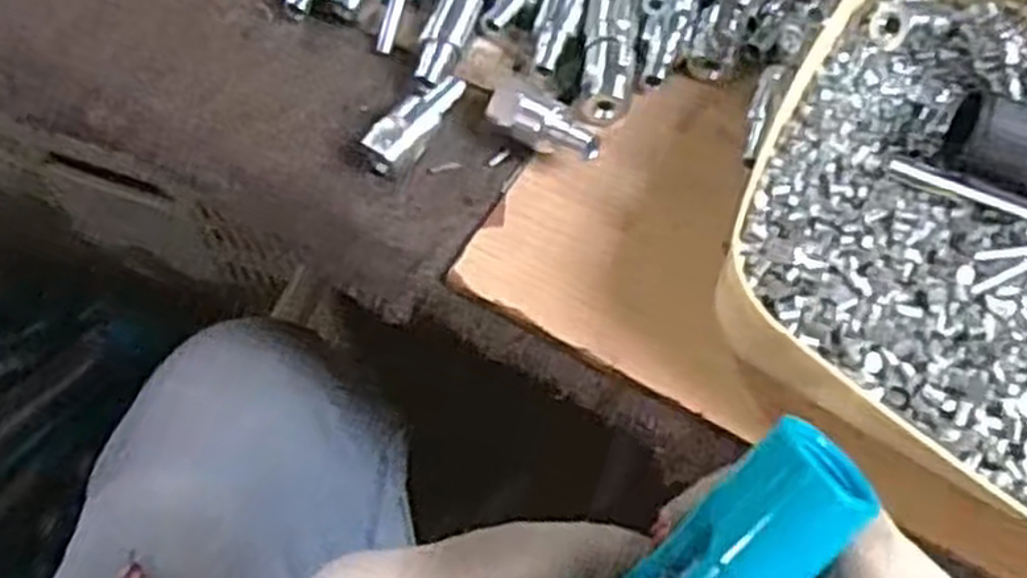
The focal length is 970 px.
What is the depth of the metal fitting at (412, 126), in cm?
41.0
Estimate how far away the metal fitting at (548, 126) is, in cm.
41.4
